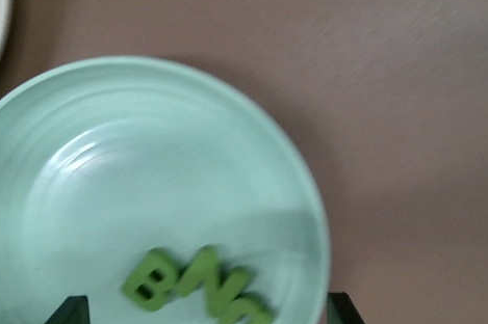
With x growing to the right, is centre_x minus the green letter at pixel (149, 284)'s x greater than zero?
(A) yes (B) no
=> A
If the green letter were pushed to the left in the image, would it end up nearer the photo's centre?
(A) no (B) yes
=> A
